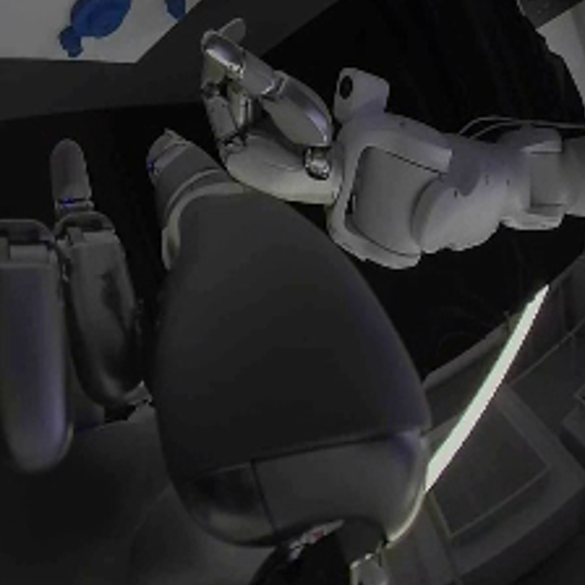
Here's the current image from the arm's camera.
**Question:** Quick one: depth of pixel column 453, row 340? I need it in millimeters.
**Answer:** about 1292 millimeters

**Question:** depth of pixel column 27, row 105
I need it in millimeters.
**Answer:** about 309 millimeters

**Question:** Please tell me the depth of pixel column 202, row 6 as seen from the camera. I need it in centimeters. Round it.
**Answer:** about 37 centimeters

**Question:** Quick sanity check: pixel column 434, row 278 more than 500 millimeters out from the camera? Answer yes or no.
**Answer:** yes

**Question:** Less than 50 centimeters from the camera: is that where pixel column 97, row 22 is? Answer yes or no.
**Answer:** yes

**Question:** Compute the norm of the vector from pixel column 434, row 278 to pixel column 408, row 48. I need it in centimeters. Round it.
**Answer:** about 63 centimeters

